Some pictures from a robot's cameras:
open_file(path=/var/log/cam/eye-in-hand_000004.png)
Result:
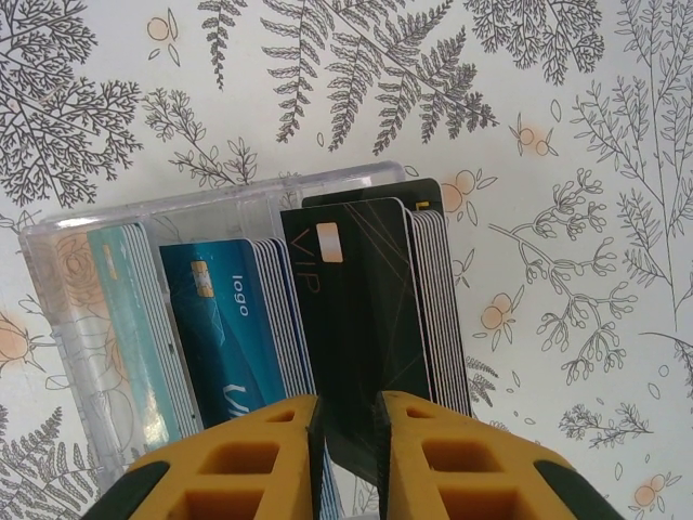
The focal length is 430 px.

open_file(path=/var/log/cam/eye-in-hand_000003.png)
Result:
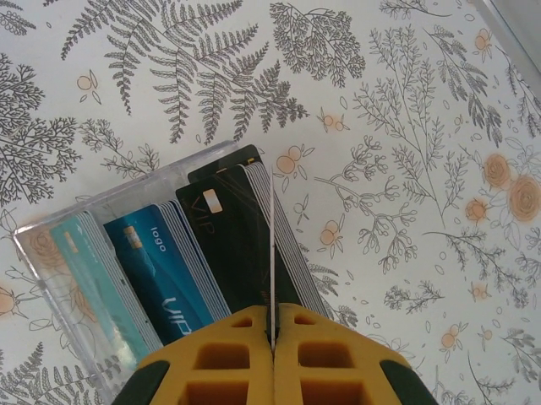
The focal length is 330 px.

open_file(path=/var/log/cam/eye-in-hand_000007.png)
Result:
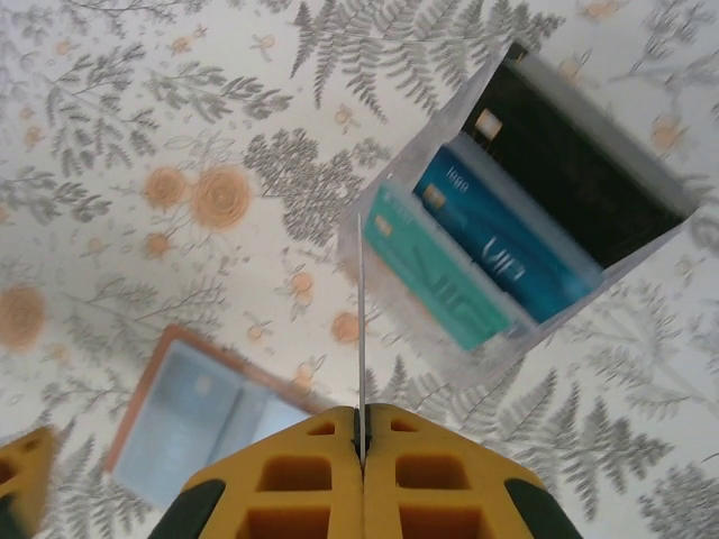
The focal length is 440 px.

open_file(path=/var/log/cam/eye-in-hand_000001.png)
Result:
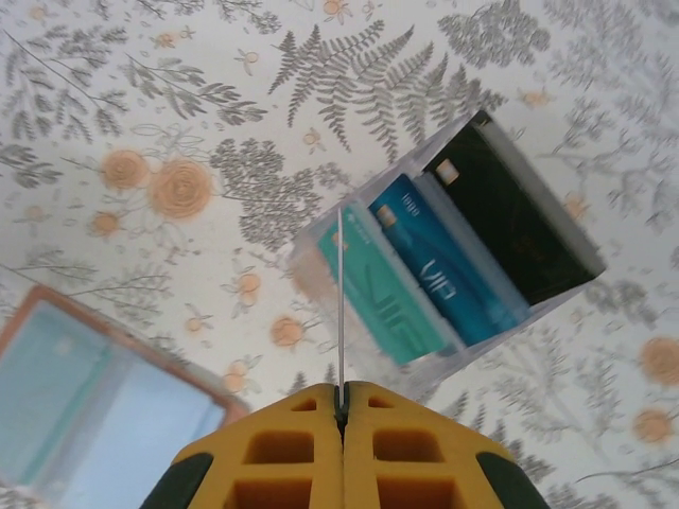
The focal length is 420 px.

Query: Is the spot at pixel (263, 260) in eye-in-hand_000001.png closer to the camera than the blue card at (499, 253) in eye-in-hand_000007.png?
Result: No.
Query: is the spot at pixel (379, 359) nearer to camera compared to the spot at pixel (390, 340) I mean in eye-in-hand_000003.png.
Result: Yes.
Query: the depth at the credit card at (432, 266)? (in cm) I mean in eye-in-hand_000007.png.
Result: 20.9 cm.
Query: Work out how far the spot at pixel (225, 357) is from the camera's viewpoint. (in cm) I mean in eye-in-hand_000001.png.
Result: 25.5 cm.
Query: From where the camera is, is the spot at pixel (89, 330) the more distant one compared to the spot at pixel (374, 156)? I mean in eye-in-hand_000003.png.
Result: No.
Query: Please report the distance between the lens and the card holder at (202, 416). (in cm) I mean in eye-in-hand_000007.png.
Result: 25.8 cm.
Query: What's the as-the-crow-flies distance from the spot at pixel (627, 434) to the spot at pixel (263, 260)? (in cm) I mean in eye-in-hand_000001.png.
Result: 23.9 cm.
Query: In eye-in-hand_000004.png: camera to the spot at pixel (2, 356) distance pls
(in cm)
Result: 15.5 cm.
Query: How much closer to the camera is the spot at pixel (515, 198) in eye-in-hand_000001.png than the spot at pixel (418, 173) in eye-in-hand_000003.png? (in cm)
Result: 5.7 cm.
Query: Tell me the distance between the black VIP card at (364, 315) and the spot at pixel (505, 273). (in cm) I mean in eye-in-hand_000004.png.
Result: 10.0 cm.
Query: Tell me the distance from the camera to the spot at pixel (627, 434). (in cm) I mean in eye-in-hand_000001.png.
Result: 24.1 cm.
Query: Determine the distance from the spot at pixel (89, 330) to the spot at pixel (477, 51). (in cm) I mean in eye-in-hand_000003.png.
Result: 34.0 cm.
